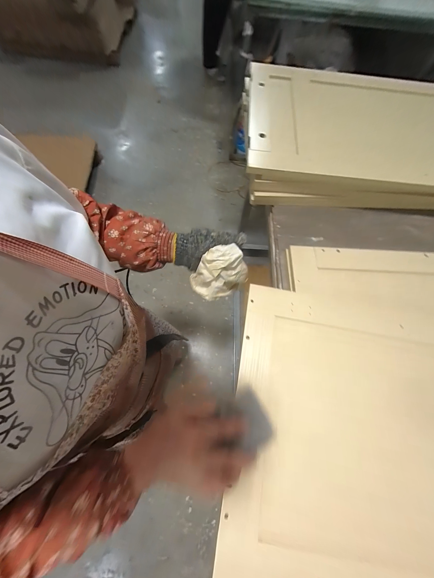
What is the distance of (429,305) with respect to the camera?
1.234 ft

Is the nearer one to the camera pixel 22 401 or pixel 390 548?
pixel 22 401

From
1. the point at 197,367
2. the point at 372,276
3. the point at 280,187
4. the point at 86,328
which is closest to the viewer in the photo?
the point at 86,328

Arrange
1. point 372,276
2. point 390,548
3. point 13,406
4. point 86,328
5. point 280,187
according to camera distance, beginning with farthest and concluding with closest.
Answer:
point 280,187, point 372,276, point 390,548, point 86,328, point 13,406

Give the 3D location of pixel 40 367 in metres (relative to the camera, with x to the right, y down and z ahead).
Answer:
(-0.152, 0.067, 0.180)

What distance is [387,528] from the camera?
0.874 ft

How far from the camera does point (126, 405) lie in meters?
0.317

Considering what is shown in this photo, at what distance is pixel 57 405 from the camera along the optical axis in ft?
0.610

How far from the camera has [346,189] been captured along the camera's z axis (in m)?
0.439

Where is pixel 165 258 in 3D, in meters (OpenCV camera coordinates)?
(-0.094, -0.058, 0.381)

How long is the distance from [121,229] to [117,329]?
0.194m

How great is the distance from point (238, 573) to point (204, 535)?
98.3 centimetres

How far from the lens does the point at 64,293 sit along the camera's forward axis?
0.203m

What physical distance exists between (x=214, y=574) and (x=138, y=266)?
16.66 inches

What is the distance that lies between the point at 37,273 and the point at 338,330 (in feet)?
1.353

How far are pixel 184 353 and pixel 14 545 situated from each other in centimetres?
98.5

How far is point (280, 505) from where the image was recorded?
27.2cm

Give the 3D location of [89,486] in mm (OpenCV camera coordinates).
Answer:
(-136, 211, 225)

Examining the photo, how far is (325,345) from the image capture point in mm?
342

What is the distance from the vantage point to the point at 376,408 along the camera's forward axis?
0.316 meters

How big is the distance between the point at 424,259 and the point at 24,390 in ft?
2.122

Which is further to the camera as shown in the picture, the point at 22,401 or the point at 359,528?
the point at 359,528

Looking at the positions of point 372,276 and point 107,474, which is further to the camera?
point 372,276
